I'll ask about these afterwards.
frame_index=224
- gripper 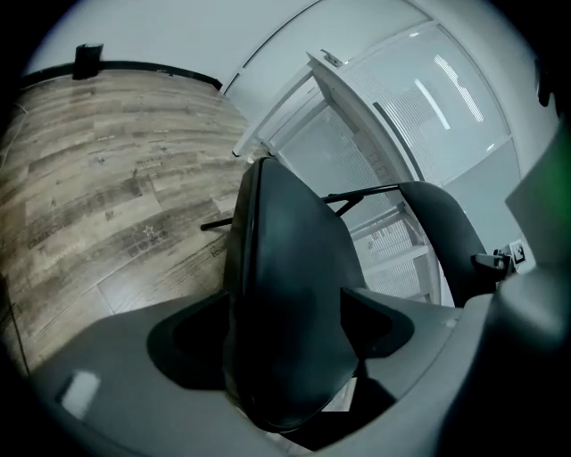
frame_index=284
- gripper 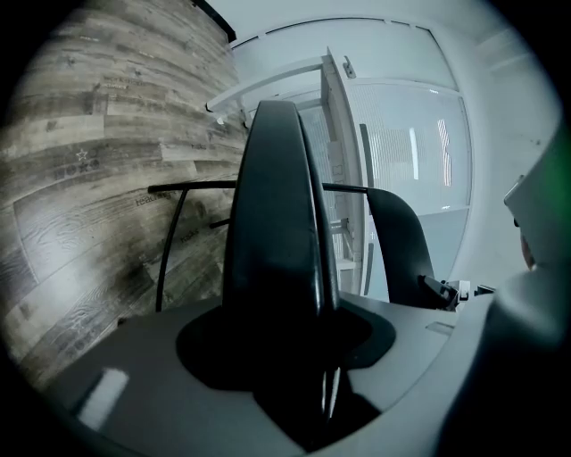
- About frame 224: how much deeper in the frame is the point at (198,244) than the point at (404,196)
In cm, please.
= 11.7
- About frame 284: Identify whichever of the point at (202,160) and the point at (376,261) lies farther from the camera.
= point at (376,261)
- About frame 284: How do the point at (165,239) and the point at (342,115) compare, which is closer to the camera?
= point at (165,239)
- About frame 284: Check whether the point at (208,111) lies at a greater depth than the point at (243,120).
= No
